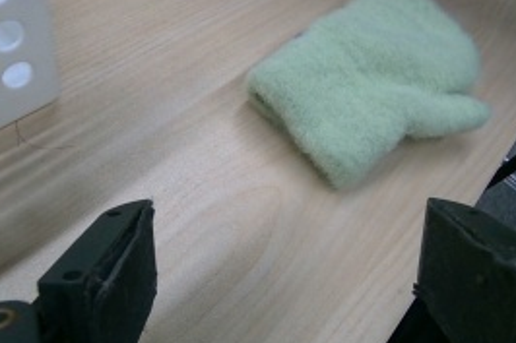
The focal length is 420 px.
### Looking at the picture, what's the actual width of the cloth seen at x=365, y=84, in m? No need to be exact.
roughly 0.06 meters

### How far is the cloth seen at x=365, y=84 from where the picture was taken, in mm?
roughly 164 millimeters

